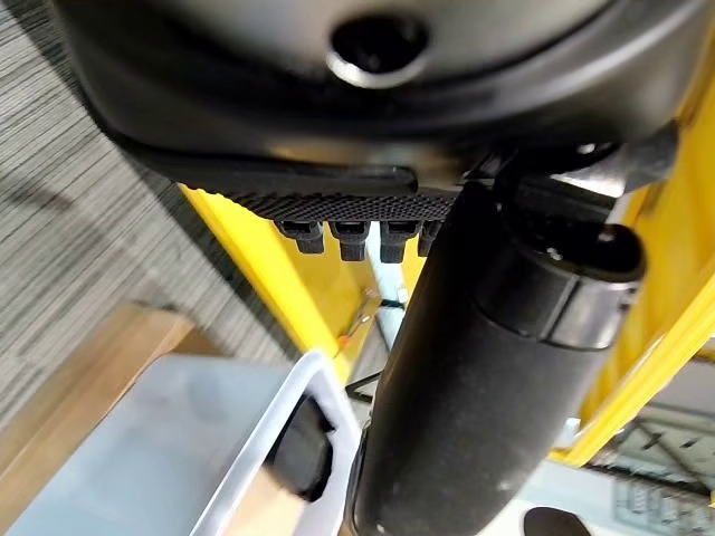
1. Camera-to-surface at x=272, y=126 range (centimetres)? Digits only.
5.2
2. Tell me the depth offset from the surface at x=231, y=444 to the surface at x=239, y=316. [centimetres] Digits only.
61.6
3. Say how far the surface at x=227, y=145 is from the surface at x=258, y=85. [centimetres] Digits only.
1.2
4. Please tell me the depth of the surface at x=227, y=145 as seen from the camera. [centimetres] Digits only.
5.6
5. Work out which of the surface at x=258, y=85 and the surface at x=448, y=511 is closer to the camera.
surface at x=258, y=85
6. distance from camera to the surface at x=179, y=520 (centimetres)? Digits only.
37.9
